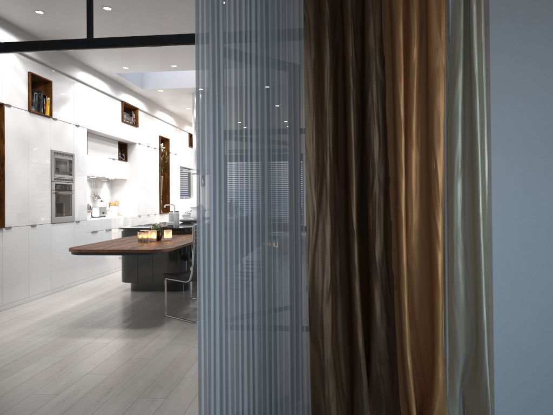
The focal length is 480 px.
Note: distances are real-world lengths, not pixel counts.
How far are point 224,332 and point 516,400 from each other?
137 cm

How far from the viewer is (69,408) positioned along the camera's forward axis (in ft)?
9.49

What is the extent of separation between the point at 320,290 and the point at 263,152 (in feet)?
2.30

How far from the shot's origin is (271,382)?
2270mm

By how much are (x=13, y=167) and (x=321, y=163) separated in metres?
4.92

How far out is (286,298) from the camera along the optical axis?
2.26 m

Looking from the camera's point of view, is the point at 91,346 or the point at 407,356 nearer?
the point at 407,356

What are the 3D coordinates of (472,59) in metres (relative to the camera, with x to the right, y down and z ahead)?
(0.86, -0.60, 2.11)

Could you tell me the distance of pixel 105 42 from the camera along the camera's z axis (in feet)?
8.61

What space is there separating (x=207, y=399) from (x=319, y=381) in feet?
1.95

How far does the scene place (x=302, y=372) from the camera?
223 centimetres

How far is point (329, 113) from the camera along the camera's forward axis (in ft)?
6.97

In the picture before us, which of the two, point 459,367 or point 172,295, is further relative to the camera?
point 172,295

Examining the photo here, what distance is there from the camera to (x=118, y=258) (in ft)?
28.1

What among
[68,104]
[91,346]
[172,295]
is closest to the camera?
[91,346]

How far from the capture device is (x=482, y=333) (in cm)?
205

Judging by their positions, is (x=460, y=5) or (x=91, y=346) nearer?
(x=460, y=5)

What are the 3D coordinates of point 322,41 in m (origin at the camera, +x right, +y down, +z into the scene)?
(0.20, -0.68, 2.13)

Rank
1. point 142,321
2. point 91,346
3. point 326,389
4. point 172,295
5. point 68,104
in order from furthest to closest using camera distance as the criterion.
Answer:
1. point 68,104
2. point 172,295
3. point 142,321
4. point 91,346
5. point 326,389

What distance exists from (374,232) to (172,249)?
9.67 ft

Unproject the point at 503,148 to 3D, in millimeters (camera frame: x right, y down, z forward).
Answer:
(1040, -211, 2198)

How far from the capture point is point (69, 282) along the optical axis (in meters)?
6.95

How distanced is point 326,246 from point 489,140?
0.92m
